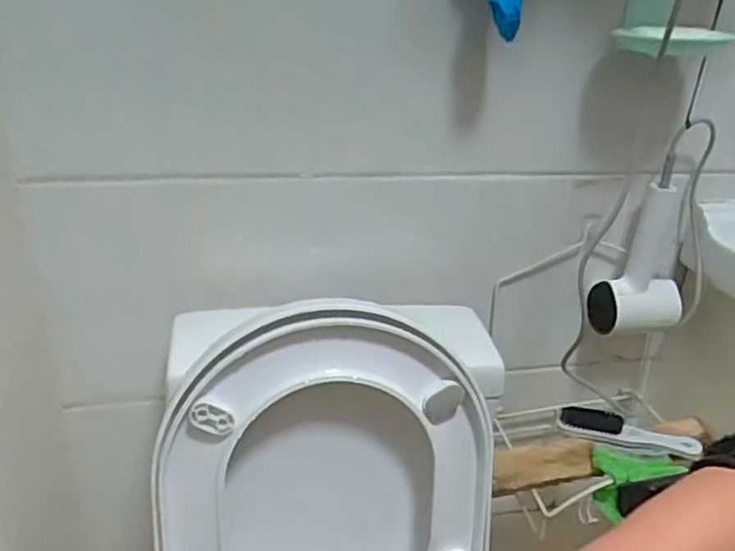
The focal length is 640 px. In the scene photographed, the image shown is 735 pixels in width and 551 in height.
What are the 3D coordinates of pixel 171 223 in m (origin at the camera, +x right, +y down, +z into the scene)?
(-0.213, -0.057, 0.698)

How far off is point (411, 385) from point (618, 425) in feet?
1.415

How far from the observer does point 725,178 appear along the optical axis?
0.859m

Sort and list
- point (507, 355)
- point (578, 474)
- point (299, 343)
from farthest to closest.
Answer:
point (507, 355) > point (578, 474) > point (299, 343)

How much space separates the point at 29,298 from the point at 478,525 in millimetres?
560

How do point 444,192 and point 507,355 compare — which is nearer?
point 444,192

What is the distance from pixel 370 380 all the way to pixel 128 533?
1.863ft

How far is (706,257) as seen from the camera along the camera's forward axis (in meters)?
0.863

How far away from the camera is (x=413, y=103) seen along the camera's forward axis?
77.3cm

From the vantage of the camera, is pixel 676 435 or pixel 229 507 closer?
pixel 229 507

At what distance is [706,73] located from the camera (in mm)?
716

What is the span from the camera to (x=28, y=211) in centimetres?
68.2

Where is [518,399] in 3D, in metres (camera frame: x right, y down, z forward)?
(0.232, 0.191, 0.986)

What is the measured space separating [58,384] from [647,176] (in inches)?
30.69

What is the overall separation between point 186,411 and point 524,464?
0.489 metres

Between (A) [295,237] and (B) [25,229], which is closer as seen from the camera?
(B) [25,229]

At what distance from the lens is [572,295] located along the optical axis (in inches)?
35.11

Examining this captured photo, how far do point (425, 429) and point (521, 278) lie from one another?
325 millimetres

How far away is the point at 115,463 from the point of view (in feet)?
2.877

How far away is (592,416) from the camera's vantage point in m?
0.901

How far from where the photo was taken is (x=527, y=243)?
0.863m

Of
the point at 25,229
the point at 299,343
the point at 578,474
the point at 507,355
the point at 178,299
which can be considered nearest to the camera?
the point at 299,343

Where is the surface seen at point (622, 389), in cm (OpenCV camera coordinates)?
(40.4, 18.1, 101.9)
